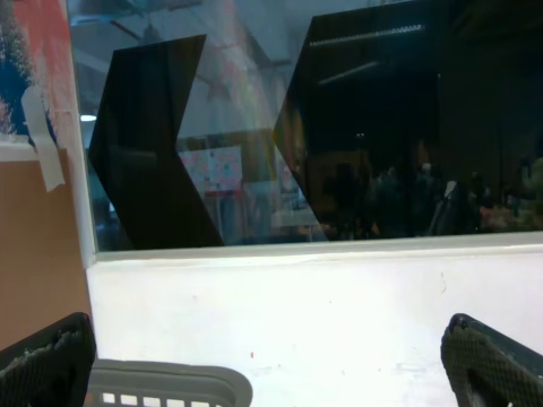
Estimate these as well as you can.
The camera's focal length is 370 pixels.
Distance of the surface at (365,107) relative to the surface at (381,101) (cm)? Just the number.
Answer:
3.0
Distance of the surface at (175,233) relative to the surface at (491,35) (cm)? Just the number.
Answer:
67.9
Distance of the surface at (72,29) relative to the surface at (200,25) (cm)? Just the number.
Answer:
28.2
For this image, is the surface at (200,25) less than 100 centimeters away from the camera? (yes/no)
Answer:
Yes.
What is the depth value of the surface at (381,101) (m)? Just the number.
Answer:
0.661
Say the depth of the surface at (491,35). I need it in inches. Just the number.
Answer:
24.3
